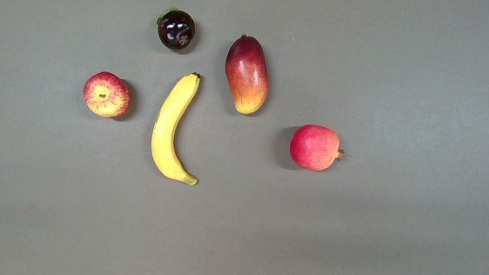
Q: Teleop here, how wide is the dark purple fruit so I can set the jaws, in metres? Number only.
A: 0.059
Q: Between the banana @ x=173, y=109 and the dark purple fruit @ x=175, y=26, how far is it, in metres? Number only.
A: 0.129
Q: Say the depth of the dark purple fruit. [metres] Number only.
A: 0.535
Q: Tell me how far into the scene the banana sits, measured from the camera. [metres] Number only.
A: 0.568
